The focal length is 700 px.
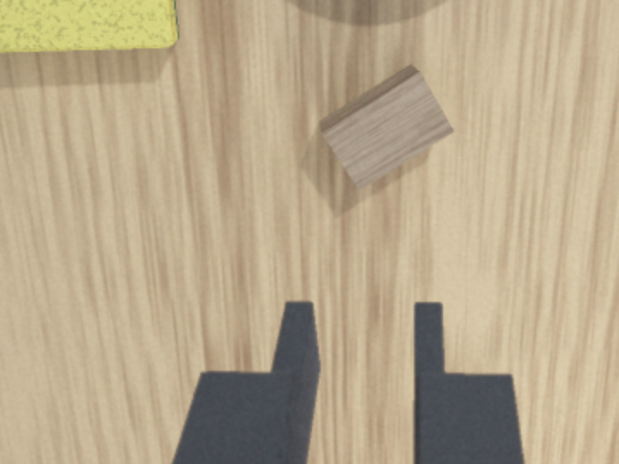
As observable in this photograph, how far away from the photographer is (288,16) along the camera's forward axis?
398mm

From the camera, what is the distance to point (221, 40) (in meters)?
0.402

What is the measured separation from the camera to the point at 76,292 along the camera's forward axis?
17.97 inches

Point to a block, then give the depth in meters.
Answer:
(385, 126), 0.393 meters

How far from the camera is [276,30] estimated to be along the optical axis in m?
0.401

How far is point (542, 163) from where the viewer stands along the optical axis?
1.433ft

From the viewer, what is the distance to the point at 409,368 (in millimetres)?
489
